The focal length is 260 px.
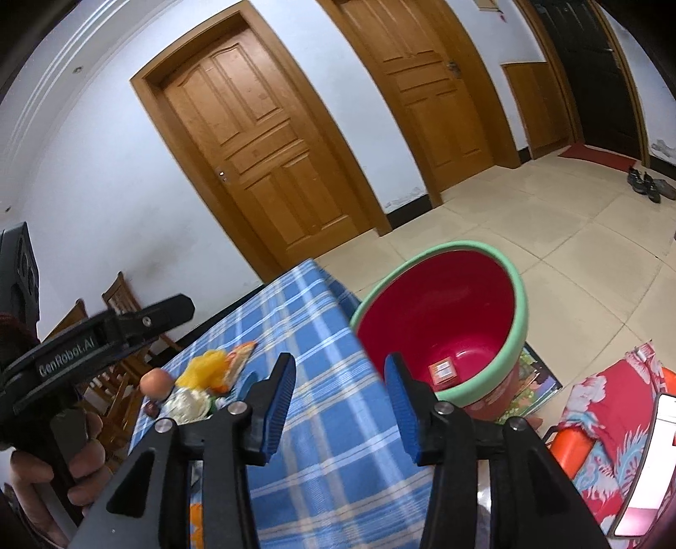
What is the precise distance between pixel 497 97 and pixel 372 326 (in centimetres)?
212.7

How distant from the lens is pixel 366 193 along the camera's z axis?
1612mm

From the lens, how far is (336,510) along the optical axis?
0.154m

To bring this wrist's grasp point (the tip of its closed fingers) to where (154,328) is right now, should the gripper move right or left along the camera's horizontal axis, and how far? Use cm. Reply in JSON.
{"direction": "left", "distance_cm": 10.4}

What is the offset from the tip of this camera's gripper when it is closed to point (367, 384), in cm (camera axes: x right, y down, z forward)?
(2.7, 5.2, 11.4)

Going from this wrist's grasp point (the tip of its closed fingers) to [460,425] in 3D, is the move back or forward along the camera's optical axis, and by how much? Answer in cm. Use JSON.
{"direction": "back", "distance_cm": 6.4}

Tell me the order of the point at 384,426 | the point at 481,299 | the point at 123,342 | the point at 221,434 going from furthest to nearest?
the point at 481,299 → the point at 384,426 → the point at 123,342 → the point at 221,434

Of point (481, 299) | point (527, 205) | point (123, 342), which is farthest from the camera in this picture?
point (527, 205)

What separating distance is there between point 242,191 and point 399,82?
1.423m

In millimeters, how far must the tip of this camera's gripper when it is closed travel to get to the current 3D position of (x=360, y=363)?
146

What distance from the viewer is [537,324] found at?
0.708 m

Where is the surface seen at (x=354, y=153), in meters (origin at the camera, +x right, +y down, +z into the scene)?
(0.100, -0.883, 1.467)

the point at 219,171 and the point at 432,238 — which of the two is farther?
the point at 219,171

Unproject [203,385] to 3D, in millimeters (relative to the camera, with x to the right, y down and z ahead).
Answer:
(-191, 131, 316)

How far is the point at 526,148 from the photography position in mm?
1534

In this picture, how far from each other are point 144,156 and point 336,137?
130.7 cm

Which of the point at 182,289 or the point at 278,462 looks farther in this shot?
the point at 182,289

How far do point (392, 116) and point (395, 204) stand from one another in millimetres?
619

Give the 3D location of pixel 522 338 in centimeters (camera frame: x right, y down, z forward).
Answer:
(19.0, 4.6, 21.7)

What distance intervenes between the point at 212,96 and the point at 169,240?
109.4 cm

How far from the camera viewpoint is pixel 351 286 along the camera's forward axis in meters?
1.486

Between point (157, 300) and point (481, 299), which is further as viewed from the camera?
point (157, 300)

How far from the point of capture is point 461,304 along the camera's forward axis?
41.8cm

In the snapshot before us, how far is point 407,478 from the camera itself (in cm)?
15.4

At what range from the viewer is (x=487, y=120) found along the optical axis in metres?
1.535

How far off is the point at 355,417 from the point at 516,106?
2463mm

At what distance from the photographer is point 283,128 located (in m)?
1.502
